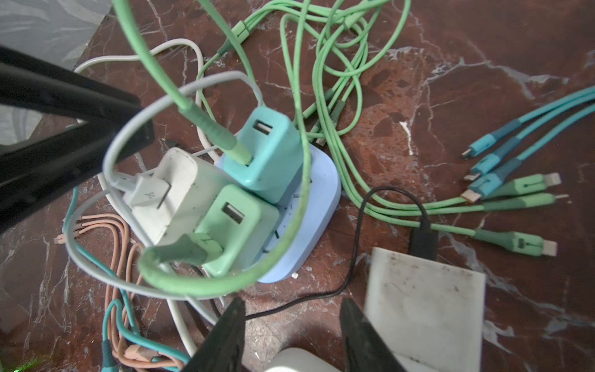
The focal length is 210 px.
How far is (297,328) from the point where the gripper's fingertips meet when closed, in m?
0.078

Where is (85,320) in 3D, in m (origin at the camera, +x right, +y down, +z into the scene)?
(-0.218, 0.133, 0.223)

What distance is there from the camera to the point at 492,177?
0.431 feet

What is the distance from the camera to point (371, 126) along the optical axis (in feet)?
0.565

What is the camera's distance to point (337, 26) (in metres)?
0.204

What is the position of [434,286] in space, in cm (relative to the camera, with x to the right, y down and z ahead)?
(7.8, 5.1, 11.3)

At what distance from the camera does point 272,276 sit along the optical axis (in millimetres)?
140

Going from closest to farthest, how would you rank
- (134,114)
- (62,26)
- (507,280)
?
(134,114)
(507,280)
(62,26)

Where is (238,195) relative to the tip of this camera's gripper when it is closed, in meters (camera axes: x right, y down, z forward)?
(-0.025, -0.046, 0.012)

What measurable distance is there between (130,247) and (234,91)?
193 millimetres

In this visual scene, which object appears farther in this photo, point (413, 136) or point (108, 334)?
point (108, 334)

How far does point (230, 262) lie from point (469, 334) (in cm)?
12.4

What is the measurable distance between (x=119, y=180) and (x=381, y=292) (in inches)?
5.58

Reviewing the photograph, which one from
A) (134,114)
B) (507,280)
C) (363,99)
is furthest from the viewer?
(363,99)

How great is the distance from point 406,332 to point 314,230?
0.071m

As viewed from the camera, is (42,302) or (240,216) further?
(42,302)

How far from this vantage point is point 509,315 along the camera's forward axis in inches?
4.85

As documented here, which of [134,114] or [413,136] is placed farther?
[413,136]

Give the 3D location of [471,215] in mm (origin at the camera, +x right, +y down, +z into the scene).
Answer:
(120, 18, 138)

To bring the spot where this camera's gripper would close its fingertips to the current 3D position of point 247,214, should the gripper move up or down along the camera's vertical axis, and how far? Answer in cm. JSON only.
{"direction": "up", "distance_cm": 3.8}

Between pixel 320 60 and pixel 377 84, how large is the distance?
51mm

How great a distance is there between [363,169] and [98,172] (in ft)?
0.525

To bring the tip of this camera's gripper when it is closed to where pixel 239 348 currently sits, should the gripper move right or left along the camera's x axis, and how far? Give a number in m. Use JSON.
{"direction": "left", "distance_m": 0.019}

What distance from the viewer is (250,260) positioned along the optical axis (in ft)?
0.409

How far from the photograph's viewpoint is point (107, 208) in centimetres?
25.0

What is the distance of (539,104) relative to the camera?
0.140 metres

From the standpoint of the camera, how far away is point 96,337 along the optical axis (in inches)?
8.41
